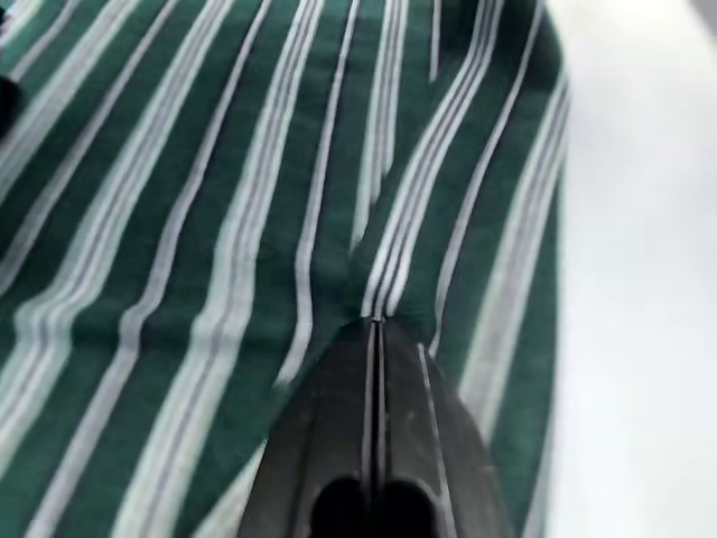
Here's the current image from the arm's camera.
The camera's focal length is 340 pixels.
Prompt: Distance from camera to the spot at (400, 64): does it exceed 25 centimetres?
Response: No

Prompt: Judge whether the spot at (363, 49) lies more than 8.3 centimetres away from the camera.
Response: Yes

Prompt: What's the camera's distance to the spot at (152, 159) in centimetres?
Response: 11.9

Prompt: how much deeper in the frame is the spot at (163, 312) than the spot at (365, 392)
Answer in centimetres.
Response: 3.7

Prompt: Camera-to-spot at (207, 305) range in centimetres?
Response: 10.0

